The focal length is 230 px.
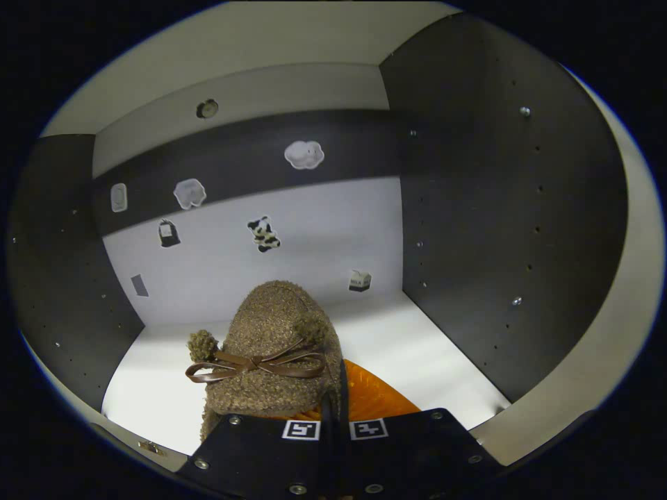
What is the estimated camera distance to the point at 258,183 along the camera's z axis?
27.1 cm

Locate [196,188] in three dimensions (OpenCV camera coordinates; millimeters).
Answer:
(-186, -96, 249)

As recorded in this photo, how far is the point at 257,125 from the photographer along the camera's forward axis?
238mm

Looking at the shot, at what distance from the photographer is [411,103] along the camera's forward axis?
0.658 ft

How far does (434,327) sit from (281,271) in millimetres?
247

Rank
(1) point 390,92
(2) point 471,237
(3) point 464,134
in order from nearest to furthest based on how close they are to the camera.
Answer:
(3) point 464,134 → (2) point 471,237 → (1) point 390,92

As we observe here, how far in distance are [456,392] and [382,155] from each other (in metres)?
0.357

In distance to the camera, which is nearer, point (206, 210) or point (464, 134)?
point (464, 134)

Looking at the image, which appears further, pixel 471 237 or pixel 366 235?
pixel 366 235

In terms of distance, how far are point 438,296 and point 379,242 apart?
13.3cm

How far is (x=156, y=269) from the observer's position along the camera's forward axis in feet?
0.884

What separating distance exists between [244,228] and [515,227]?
0.308m

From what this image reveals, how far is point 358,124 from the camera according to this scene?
266 mm

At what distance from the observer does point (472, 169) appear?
15.5cm

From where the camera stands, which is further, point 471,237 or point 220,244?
point 220,244

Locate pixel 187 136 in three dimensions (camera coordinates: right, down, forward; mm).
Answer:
(-198, -178, 215)

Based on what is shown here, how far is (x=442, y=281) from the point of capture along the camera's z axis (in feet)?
0.822

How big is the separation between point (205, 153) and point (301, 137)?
133mm

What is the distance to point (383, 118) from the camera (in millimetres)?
268

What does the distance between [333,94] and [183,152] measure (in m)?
0.227

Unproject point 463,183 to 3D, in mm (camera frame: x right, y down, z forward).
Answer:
(122, -72, 175)

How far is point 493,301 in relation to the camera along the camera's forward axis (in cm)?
15.9

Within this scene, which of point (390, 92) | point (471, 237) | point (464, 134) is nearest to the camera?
point (464, 134)
